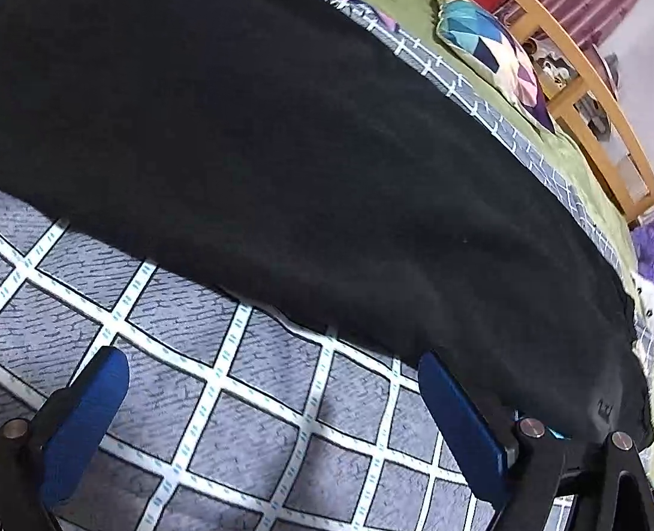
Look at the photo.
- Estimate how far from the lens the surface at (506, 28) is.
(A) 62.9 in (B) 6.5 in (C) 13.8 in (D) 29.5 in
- (D)
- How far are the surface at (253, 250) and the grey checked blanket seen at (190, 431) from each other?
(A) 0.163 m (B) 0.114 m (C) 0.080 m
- (C)
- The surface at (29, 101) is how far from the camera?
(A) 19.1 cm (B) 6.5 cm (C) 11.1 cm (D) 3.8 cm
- (C)
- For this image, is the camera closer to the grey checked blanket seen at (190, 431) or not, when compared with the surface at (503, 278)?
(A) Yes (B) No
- (A)
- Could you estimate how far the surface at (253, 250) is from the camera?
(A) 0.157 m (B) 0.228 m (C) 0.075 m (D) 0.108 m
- (A)
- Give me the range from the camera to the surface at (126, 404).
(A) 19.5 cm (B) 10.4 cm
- (B)
